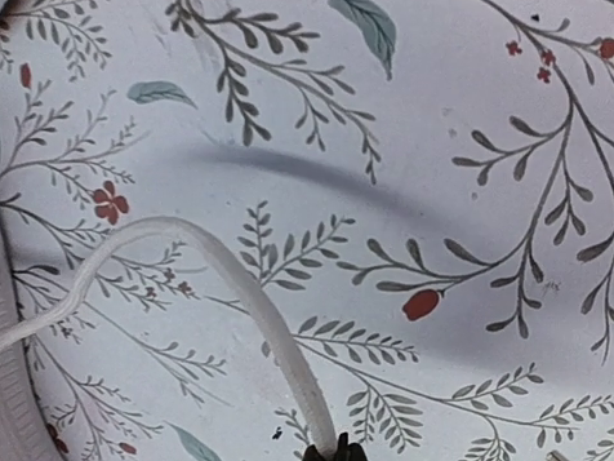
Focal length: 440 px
range the surface at (604,109) to the surface at (208,97): 11.1 centimeters
the surface at (208,97) depth: 12.1 centimeters
nearer item, the surface at (283,406) vs the surface at (610,218): the surface at (610,218)
the surface at (124,284) observed depth: 13.9 centimeters
the surface at (348,319) depth from viewpoint: 12.4 centimeters
